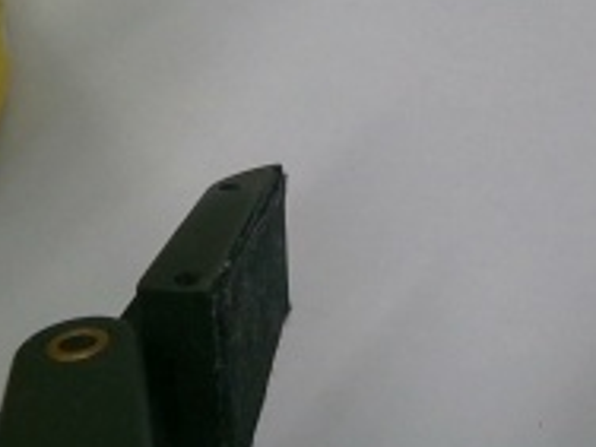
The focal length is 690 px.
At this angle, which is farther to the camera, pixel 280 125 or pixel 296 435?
pixel 280 125

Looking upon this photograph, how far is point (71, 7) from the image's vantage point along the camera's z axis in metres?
0.213

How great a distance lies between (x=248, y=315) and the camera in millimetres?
88

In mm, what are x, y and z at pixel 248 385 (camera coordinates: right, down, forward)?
(-6, 20, 86)

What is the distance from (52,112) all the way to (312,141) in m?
0.071

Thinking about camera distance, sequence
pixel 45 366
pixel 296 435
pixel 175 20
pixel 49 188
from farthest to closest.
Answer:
1. pixel 175 20
2. pixel 49 188
3. pixel 296 435
4. pixel 45 366

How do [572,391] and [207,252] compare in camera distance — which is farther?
[572,391]

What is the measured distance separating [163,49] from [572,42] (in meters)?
0.134

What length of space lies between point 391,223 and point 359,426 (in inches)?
2.20

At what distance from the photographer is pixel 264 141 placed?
0.199m

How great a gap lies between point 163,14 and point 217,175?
5.8 centimetres

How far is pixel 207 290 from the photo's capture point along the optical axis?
0.076 metres

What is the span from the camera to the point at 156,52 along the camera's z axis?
209 millimetres

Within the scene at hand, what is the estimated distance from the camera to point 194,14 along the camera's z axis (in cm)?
21.6

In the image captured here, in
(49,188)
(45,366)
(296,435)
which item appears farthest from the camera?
(49,188)

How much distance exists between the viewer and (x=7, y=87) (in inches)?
7.84

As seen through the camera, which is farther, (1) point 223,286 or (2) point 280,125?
(2) point 280,125

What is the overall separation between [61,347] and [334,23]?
0.548ft

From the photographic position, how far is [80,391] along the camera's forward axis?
6.7 cm

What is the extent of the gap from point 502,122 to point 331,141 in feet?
0.180

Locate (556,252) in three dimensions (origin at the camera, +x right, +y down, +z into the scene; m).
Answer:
(0.075, 0.008, 0.192)

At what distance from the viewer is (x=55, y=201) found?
7.37 inches

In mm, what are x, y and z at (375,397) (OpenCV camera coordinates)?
(20, 43, 171)
